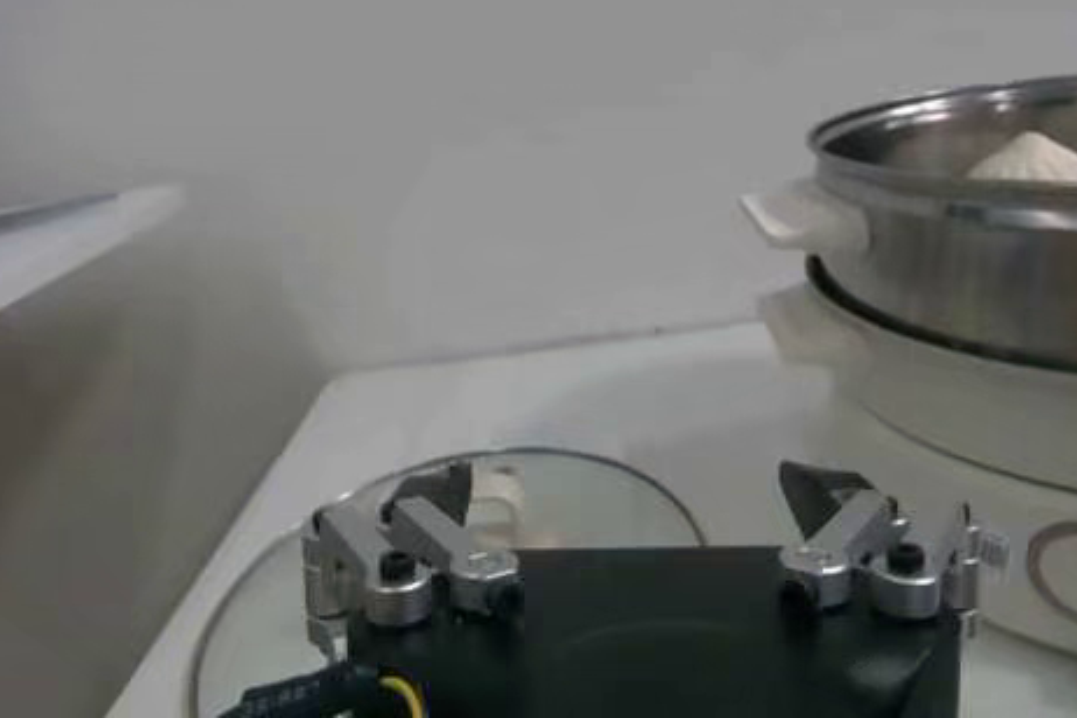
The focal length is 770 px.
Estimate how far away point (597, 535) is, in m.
0.469
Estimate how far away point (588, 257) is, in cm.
72.2
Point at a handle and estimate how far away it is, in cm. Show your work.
Position in the image: (800, 215)
Opposite edges: (749, 215), (863, 215)
Span in the image = 863 - 749 = 114 px
Real span ≈ 5.5 cm
Depth = focal length · real span / span in the image = 770 · 5.5 / 114 = 37.1 cm
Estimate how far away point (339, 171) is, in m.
0.686
